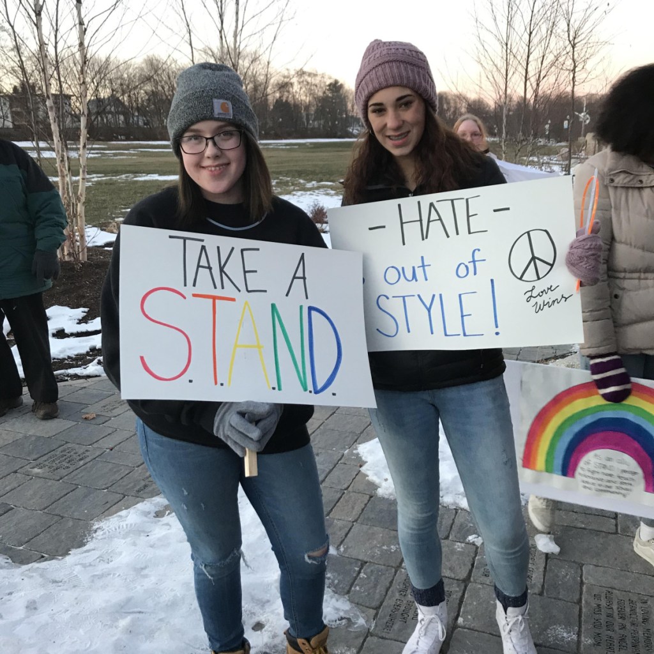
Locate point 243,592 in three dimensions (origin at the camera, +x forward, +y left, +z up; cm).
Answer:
(233, 34, -110)

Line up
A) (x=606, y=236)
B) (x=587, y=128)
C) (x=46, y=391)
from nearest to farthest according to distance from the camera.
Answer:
(x=606, y=236) < (x=46, y=391) < (x=587, y=128)

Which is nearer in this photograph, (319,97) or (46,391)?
(46,391)

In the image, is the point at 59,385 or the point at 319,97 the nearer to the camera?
the point at 59,385

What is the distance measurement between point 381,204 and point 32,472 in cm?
290

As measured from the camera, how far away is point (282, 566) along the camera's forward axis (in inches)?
71.7

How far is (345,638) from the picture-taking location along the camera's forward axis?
7.05 feet

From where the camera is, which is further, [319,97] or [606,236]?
[319,97]

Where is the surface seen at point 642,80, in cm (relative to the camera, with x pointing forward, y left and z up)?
(195, -109, 85)

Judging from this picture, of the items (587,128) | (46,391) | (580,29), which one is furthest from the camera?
(587,128)

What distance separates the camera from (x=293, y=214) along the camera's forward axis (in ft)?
5.77

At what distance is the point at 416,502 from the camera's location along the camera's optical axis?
191 cm

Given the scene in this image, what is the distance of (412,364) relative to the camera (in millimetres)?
1768

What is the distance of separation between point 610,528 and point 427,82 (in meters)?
2.23

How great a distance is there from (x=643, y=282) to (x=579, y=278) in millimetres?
564

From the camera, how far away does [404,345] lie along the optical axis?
5.76ft

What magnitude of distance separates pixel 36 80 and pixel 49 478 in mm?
6136

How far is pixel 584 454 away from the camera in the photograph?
2311mm

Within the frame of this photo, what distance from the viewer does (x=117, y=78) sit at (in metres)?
7.95

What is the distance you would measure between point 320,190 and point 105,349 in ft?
57.2

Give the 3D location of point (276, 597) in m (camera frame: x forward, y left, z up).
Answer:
(2.31, 0.21, -1.11)

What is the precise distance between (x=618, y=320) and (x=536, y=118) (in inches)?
343

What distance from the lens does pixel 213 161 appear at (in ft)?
5.28
